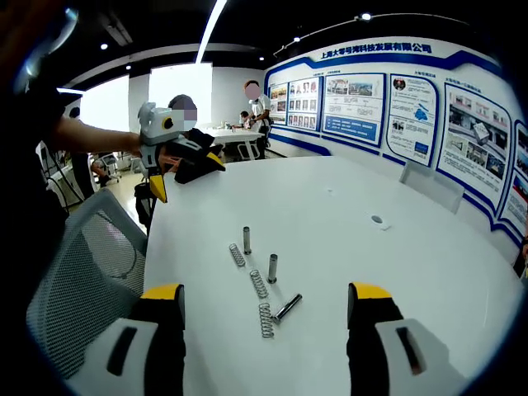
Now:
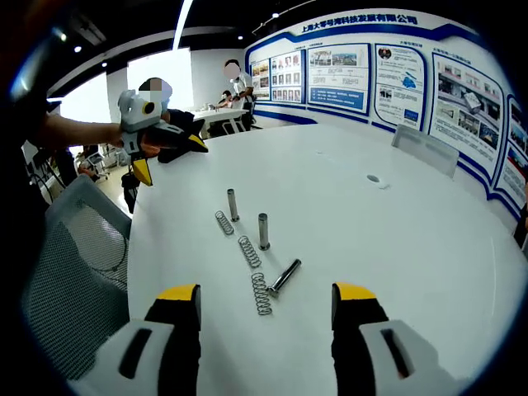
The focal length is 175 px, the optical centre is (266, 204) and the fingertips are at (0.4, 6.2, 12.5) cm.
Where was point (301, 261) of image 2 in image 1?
[302, 296]
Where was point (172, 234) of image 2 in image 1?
[188, 259]
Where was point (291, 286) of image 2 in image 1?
[292, 316]
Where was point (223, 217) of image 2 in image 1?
[236, 250]
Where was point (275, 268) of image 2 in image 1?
[280, 300]
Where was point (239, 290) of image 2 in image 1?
[247, 317]
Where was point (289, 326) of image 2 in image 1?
[287, 348]
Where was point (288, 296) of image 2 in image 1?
[289, 324]
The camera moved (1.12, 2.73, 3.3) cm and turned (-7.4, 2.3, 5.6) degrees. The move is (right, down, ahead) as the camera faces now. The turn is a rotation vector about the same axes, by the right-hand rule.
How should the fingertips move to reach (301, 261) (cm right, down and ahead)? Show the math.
Match in image 1: (302, 296)
Lens distortion: too large to triangulate
Estimated depth ≈ 22.5 cm
Right of the camera ≈ 4.7 cm
Down from the camera ≈ 7.8 cm
Offset = (right, down, depth) − fingertips = (4.7, 7.8, 22.5) − (0.4, 6.2, 12.5) = (4.3, 1.6, 10.0) cm
Between the fingers? no
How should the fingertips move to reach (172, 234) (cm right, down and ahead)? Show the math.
Match in image 1: (188, 259)
Lens distortion: too large to triangulate
Estimated depth ≈ 26.9 cm
Right of the camera ≈ -16.4 cm
Down from the camera ≈ 5.3 cm
Offset = (right, down, depth) − fingertips = (-16.4, 5.3, 26.9) − (0.4, 6.2, 12.5) = (-16.8, -0.9, 14.4) cm
Between the fingers? no
